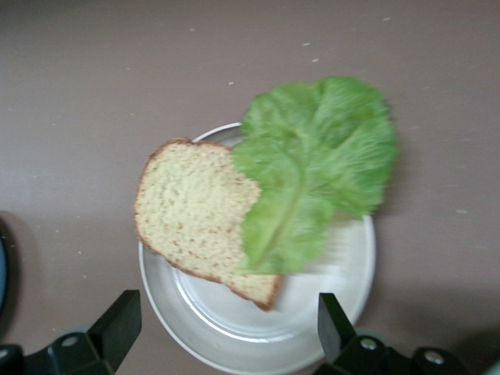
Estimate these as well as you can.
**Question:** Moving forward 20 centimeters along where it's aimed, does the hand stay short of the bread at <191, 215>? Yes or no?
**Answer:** no

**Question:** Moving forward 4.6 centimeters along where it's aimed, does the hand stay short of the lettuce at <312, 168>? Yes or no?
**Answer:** yes

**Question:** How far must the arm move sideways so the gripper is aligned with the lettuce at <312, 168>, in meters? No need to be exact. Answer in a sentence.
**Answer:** To be in line with the lettuce at <312, 168>, the fingertips should slide 0.06 meters right.

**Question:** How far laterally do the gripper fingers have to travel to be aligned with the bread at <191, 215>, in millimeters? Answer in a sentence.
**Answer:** I need to move sideways to line up with the bread at <191, 215>, and the move is 38 millimeters left.

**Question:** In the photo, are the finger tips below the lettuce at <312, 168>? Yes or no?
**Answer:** Yes.

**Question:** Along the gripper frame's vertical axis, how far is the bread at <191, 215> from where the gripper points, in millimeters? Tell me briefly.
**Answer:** Move 28 millimeters up.

